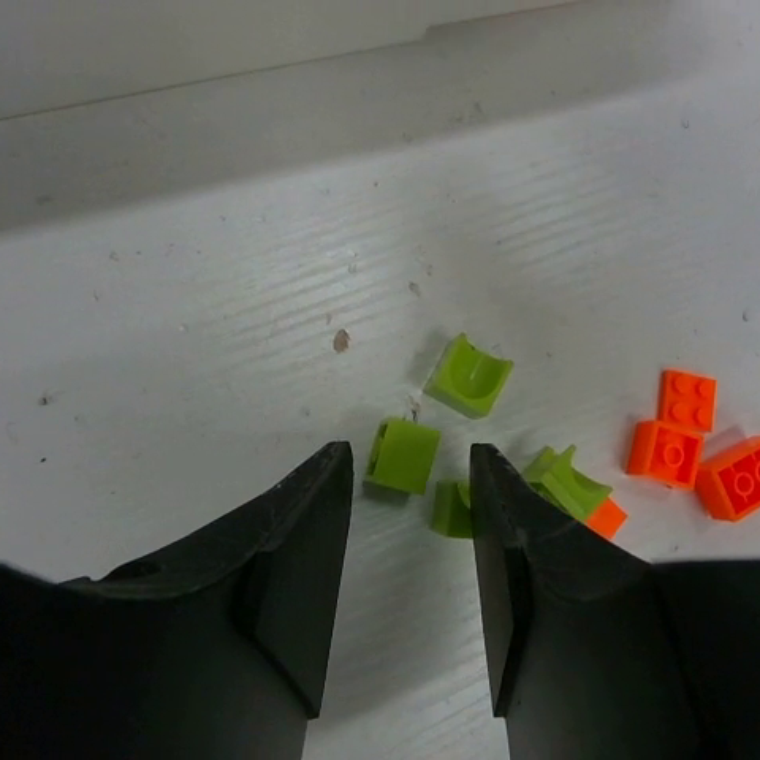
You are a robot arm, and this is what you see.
Question: Which object has the smaller distance to the gripper's fingertips, the green lego at (467, 379) or the orange lego at (743, 478)?
Answer: green lego

Question: Which lateral side of the orange brick at (686, 404), as seen in the photo, are the fingertips on?
Answer: left

